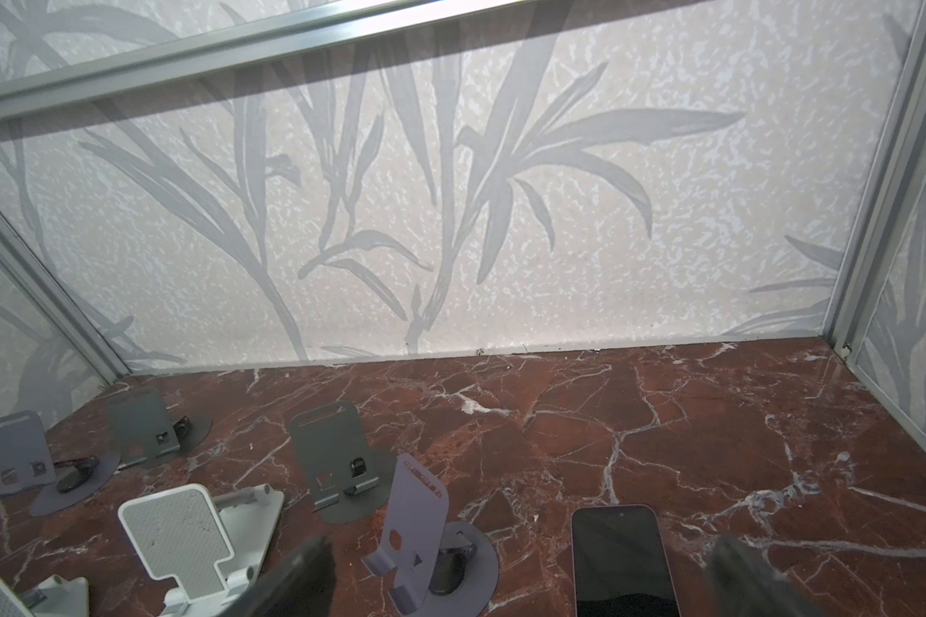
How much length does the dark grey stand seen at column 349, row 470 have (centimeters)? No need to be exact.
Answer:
11 centimetres
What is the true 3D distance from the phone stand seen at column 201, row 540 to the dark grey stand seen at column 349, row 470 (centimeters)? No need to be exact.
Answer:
12 centimetres
